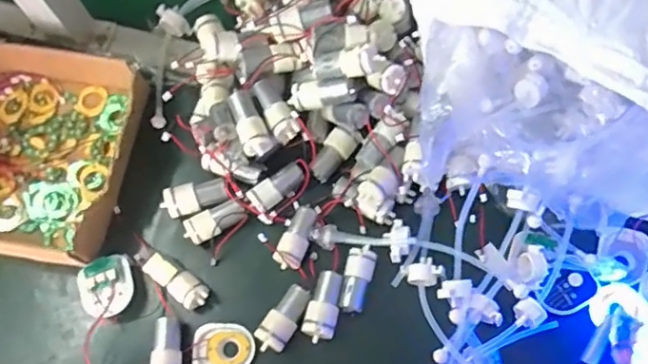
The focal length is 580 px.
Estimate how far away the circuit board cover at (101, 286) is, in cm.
56.2
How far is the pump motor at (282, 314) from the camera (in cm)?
55.0
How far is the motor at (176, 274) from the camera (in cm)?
56.6
